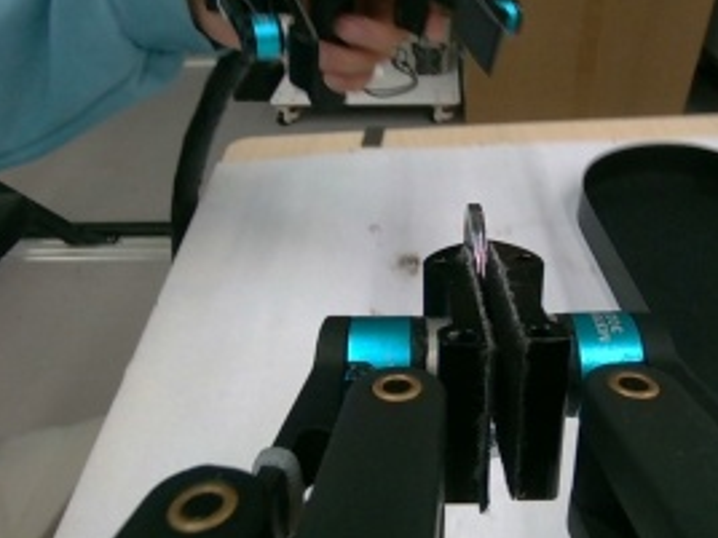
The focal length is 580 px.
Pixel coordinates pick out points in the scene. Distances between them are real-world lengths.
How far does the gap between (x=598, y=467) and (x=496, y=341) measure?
0.082 ft

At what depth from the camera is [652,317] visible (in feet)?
0.288

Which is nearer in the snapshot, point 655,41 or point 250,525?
point 250,525

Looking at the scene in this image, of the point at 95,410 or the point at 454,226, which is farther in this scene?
the point at 95,410

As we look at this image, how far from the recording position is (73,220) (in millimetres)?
1865

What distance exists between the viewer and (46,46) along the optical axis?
356 mm

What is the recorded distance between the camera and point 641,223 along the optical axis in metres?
0.418

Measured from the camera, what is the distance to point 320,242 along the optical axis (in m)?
0.441

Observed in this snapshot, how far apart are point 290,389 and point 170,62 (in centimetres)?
22.0

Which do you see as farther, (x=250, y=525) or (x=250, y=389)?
(x=250, y=389)

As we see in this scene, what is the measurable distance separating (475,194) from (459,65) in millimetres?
1938

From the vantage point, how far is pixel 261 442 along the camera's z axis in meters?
0.302

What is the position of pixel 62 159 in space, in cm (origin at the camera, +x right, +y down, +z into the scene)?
(-106.1, -39.7, 221.7)

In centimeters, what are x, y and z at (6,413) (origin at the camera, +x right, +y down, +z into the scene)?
(-73.2, 30.4, 129.1)

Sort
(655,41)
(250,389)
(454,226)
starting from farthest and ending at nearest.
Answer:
(655,41) > (454,226) > (250,389)

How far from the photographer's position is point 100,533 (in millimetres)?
274

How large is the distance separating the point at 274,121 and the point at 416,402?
2.430 meters

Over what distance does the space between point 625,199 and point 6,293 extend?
5.403 feet

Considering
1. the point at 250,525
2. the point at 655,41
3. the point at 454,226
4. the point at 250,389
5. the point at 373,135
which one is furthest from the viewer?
the point at 655,41

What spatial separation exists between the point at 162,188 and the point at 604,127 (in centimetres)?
167.3

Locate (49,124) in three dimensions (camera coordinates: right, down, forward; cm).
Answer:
(-19.0, -9.0, 38.0)

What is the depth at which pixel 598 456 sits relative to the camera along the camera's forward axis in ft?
0.210

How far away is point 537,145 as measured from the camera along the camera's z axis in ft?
1.761
